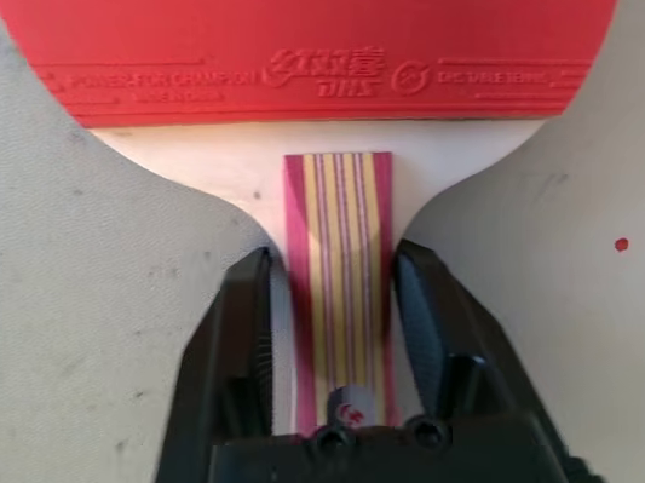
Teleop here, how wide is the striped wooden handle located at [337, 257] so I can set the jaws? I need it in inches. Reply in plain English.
In reality, the striped wooden handle located at [337, 257] is 0.9in wide.
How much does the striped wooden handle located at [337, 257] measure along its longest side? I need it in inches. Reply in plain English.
Tip to tip, the striped wooden handle located at [337, 257] measures about 2.3in.
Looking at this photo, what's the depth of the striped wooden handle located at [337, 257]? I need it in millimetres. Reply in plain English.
The camera sees the striped wooden handle located at [337, 257] at a depth of 112mm.
